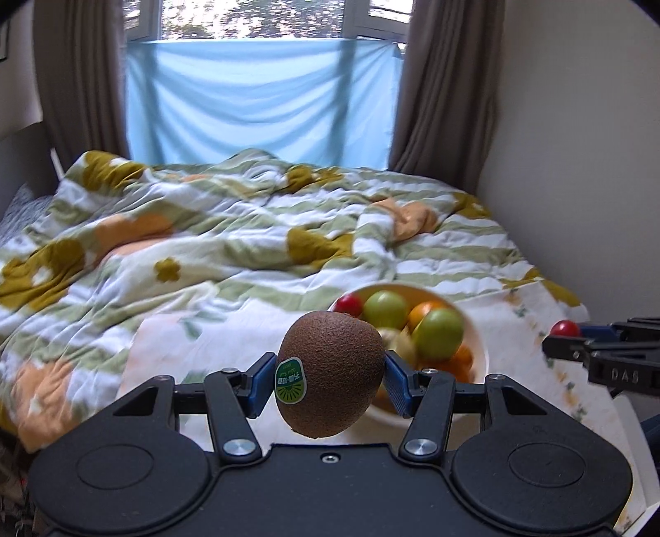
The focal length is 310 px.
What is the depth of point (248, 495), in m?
0.047
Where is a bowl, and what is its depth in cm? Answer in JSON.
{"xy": [479, 343], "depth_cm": 32.8}
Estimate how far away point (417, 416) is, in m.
0.075
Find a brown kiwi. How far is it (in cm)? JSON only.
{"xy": [330, 372], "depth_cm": 11.8}
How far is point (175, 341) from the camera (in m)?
0.325
